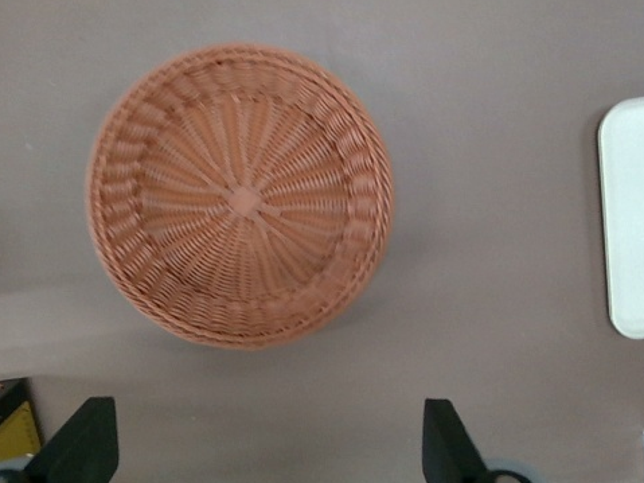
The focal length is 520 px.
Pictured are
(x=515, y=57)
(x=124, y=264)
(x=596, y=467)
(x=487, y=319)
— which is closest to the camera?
(x=124, y=264)

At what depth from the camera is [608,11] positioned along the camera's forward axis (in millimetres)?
543

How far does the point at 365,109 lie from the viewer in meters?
0.49

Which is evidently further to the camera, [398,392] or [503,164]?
[398,392]

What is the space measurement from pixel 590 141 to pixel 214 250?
421mm

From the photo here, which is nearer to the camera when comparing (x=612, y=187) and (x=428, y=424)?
(x=428, y=424)

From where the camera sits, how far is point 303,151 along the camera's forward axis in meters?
0.54

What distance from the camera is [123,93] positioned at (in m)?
0.53

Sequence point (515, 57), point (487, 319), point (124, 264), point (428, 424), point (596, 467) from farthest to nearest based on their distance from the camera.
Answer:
1. point (596, 467)
2. point (487, 319)
3. point (515, 57)
4. point (124, 264)
5. point (428, 424)

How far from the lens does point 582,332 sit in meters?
0.60

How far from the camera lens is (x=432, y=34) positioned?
0.54m

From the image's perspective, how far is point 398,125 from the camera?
0.55 meters

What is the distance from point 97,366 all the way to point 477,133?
1.603 ft

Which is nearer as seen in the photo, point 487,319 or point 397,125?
point 397,125

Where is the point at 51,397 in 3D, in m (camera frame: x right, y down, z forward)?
(-0.305, 0.176, 0.579)

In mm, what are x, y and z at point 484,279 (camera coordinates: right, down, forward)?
(181, 42, 585)

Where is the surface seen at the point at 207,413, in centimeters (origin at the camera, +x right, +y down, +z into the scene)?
(-13.1, 19.7, 59.3)

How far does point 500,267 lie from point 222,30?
0.39 meters

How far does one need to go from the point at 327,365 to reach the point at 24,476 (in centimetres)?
49.4

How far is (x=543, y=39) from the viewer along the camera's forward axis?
1.784ft

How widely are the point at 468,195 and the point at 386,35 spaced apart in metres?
0.19

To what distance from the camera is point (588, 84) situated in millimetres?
554

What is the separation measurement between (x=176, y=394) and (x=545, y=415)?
43.0 cm
